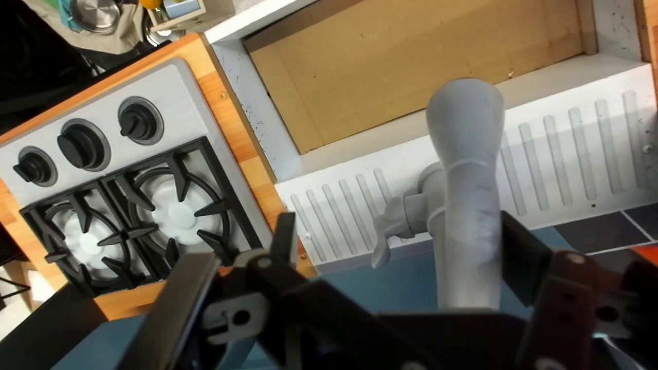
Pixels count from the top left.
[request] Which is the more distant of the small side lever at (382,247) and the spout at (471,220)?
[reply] the small side lever
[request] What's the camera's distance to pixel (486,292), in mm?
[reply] 146 millimeters
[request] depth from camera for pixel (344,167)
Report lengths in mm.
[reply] 355 millimeters
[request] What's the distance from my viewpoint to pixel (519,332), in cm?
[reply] 8.8 centimeters
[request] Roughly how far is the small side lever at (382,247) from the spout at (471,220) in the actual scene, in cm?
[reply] 13.7 centimeters
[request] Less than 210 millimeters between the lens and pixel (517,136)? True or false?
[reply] false
